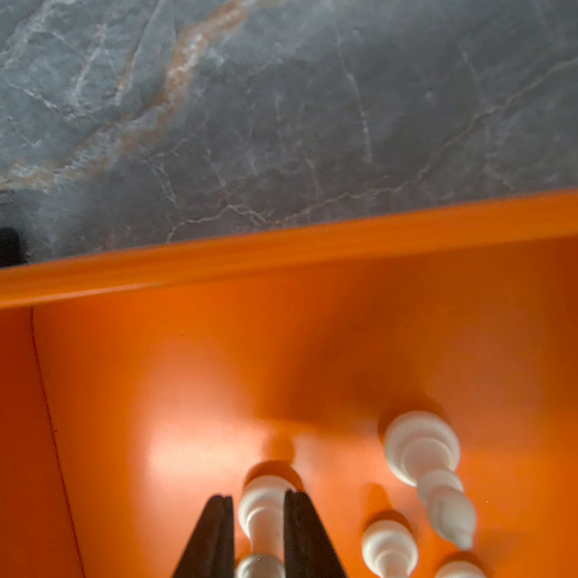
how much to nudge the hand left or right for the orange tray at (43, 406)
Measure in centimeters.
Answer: Left by 6.7 cm
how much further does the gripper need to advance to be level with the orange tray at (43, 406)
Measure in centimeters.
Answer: 3.5 cm
